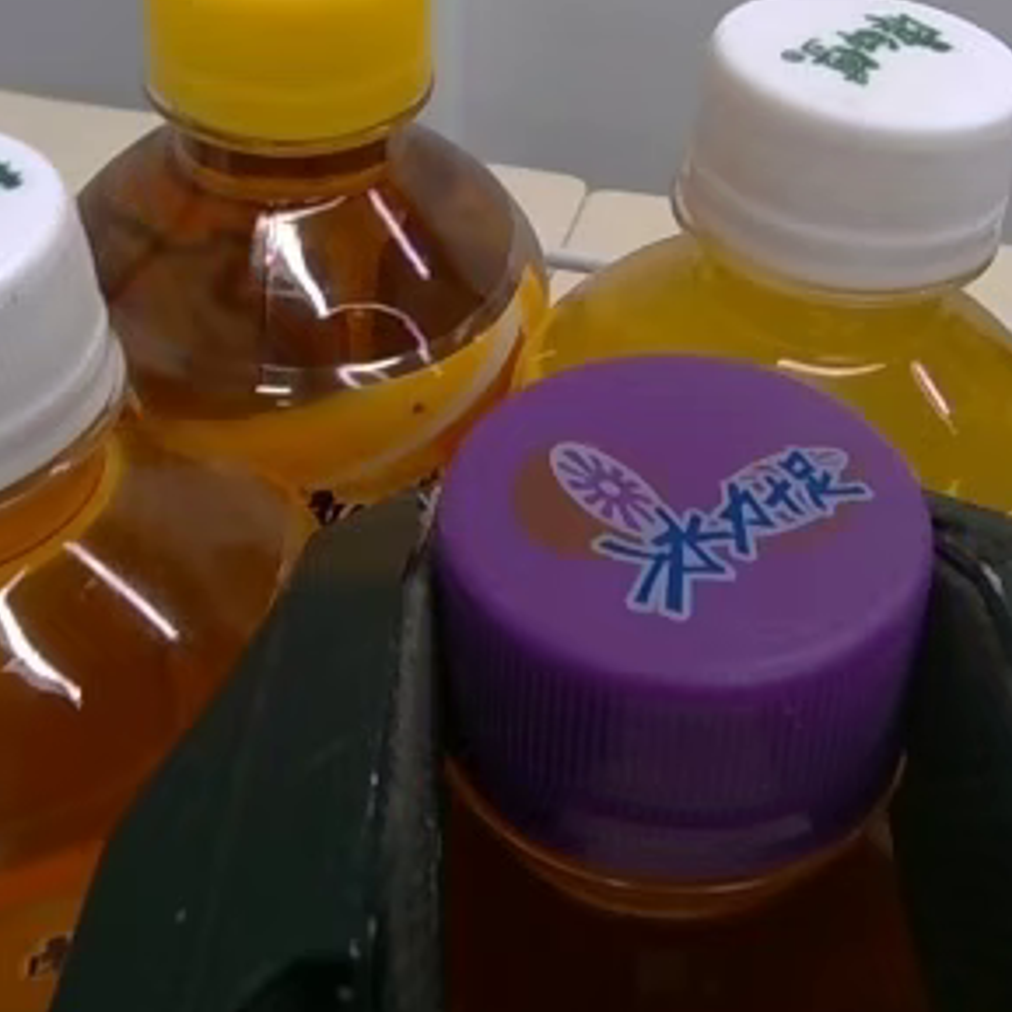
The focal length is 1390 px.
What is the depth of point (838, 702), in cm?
7.7
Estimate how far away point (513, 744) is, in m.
0.08
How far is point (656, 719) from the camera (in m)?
0.07
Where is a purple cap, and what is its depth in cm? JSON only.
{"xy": [681, 541], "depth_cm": 8.2}
